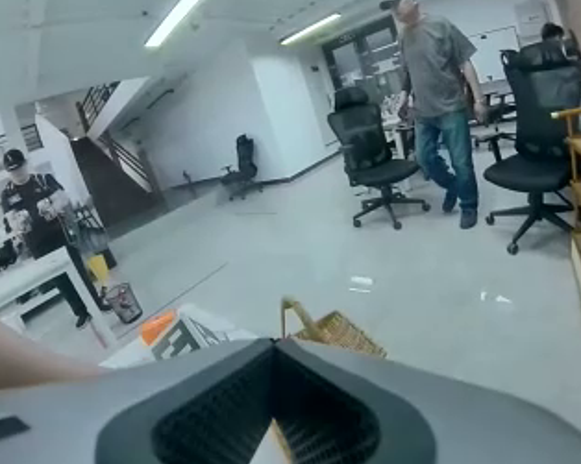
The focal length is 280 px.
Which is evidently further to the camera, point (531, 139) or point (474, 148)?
point (474, 148)

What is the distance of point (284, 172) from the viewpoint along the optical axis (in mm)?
4911

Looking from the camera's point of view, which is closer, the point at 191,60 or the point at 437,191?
the point at 437,191

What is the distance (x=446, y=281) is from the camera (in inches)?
56.76

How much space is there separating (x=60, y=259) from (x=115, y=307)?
0.684m

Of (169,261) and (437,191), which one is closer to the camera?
(437,191)

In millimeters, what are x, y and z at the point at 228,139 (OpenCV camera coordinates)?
(-1197, -1780, 5067)

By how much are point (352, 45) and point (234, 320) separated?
18.491 feet

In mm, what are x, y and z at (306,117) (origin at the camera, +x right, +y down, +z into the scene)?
(329, -2304, 5272)

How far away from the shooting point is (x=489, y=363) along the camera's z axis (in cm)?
93.3

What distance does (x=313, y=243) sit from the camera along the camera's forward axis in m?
2.424

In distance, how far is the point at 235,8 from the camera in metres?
3.056

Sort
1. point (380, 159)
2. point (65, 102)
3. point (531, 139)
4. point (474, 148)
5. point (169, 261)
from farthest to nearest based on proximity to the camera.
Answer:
1. point (65, 102)
2. point (474, 148)
3. point (169, 261)
4. point (380, 159)
5. point (531, 139)

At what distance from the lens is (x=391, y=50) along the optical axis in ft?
15.199

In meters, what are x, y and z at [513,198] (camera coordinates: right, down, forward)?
(1.834, -0.234, 1.927)

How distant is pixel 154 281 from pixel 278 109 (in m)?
3.601

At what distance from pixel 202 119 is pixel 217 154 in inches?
30.39

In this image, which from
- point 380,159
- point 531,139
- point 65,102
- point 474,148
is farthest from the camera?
point 65,102

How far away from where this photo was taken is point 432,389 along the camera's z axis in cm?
7.6

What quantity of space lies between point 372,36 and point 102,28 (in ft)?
15.612

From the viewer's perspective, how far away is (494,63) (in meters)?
3.526

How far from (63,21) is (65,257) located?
2409 mm

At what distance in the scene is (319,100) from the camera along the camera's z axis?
18.219 ft
